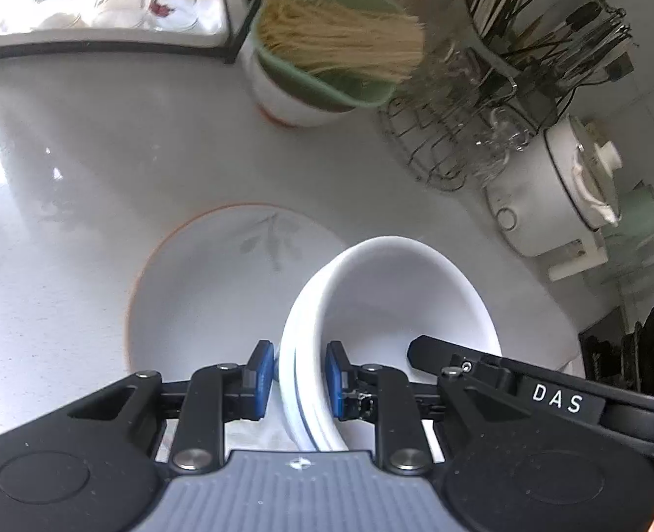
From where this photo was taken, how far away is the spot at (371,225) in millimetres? roughly 377 mm
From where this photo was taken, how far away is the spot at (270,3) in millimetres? roughly 252 mm
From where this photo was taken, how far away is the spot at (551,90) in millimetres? roughly 548 mm
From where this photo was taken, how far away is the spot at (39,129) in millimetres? roughly 223 mm
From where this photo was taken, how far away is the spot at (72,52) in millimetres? roughly 255 mm
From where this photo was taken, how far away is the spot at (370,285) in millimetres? roughly 177 mm
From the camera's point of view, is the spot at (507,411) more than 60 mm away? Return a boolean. true
